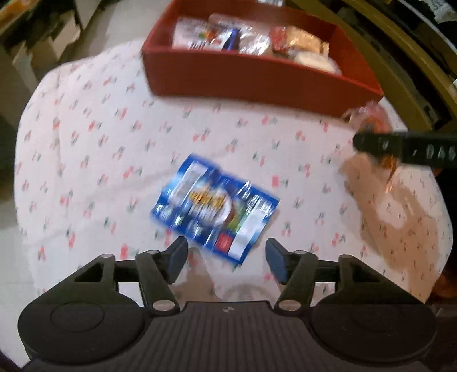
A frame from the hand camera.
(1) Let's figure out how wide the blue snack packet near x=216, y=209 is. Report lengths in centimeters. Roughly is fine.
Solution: around 9cm
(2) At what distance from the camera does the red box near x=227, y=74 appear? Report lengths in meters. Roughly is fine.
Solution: around 0.20m
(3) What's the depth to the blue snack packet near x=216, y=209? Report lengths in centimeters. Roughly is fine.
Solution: around 18cm
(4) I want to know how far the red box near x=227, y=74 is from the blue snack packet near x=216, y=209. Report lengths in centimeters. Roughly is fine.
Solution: around 14cm
